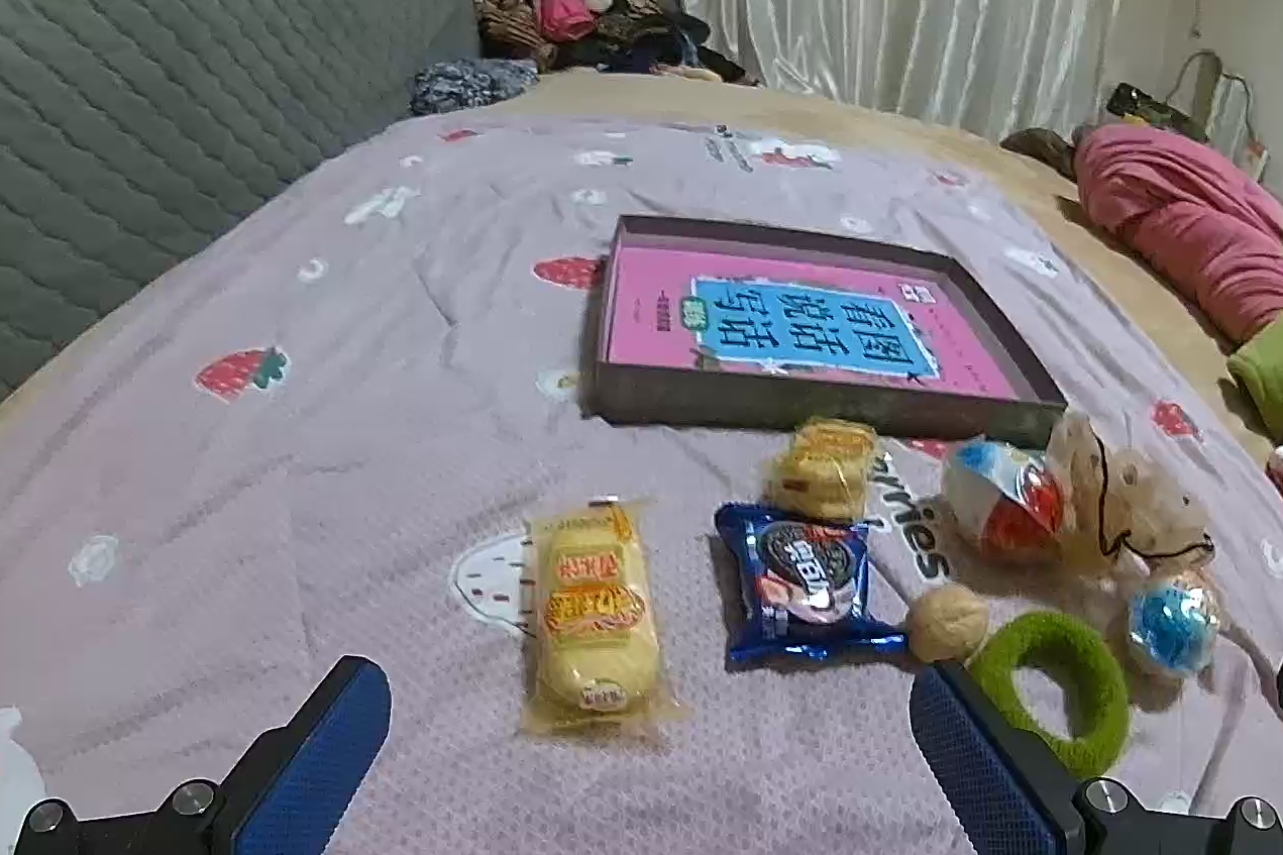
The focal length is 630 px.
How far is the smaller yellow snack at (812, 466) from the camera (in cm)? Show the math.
True size: about 4.3 cm
Edges: (775, 459), (869, 478)
Apparent size = sqrt((869 - 775)^2 + (478 - 459)^2) = 96 px
Distance from the camera = focal length * true size / apparent size = 630 * 4.3 / 96 = 28.2 cm
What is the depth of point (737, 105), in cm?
115.8
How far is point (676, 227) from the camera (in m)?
0.494
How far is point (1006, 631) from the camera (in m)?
0.218
